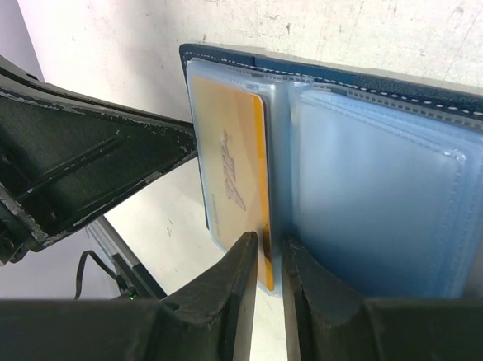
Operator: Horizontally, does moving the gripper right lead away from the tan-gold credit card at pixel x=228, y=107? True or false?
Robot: True.
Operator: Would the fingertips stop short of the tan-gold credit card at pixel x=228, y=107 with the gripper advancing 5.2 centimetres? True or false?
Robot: False.
